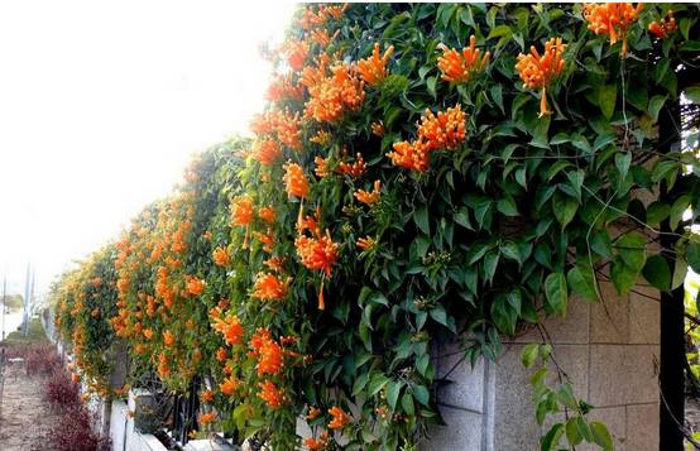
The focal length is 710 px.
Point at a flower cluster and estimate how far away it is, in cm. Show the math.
Pixel: (431, 138)
Edges: (396, 164), (464, 114)
Span in pixels = sqrt((464 - 396)^2 + (164 - 114)^2) = 84 px
Physical span: about 17.8 cm
Depth = focal length * physical span / span in pixels = 710 * 17.8 / 84 = 150.5 cm
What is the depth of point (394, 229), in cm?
165.8
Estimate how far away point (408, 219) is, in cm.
162.4
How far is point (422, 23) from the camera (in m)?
1.791
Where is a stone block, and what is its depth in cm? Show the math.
Pixel: (459, 379)
Edges: (444, 345), (476, 412)
Span in pixels = sqrt((476 - 444)^2 + (412 - 345)^2) = 74 px
Physical span: about 17.2 cm
Depth = focal length * physical span / span in pixels = 710 * 17.2 / 74 = 165.0 cm
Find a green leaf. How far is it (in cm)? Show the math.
Pixel: (556, 293)
Edges: (554, 273), (560, 315)
Span in pixels = sqrt((560 - 554)^2 + (315 - 273)^2) = 42 px
Physical span: about 8.5 cm
Depth = focal length * physical span / span in pixels = 710 * 8.5 / 42 = 143.7 cm
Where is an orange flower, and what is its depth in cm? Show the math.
Pixel: (541, 68)
Edges: (540, 116), (550, 39)
Span in pixels = sqrt((550 - 540)^2 + (116 - 39)^2) = 78 px
Physical span: about 15.1 cm
Depth = focal length * physical span / span in pixels = 710 * 15.1 / 78 = 137.4 cm
